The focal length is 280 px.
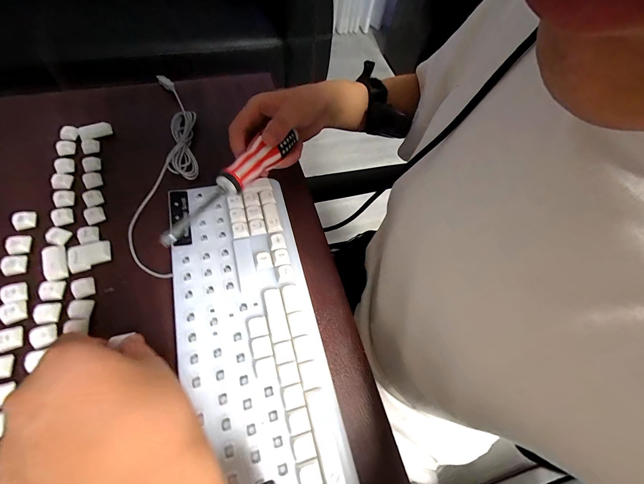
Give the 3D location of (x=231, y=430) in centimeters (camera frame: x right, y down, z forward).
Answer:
(-7.4, 15.4, 23.1)

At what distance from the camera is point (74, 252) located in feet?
0.94

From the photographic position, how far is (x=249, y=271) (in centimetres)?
29.5

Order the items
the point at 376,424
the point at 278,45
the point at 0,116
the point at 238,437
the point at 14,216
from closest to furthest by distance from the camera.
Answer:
1. the point at 238,437
2. the point at 376,424
3. the point at 14,216
4. the point at 0,116
5. the point at 278,45

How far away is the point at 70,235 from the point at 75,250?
1.01 inches

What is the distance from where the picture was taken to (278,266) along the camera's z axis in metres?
0.30

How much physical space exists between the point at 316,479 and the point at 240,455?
6.3 cm

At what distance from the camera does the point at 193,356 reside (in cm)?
25.1

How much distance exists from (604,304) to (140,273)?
356 mm

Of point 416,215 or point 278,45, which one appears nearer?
point 416,215

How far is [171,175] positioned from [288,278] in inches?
7.62

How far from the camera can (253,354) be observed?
0.839 ft

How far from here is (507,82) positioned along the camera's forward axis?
192 millimetres

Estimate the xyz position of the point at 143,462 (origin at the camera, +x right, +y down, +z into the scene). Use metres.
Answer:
(-0.077, 0.095, 0.122)

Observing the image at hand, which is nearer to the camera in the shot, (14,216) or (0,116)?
(14,216)

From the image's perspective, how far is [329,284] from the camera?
0.32 meters

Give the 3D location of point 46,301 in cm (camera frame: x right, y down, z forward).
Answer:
(-26.4, 5.7, 27.1)

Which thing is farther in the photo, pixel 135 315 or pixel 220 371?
pixel 135 315

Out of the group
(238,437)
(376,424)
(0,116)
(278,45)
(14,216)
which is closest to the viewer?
(238,437)

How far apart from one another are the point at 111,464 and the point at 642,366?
0.753 feet

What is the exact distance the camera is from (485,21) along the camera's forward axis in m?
0.24

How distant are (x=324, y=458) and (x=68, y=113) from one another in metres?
0.58

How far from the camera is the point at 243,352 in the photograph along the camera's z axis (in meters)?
0.26
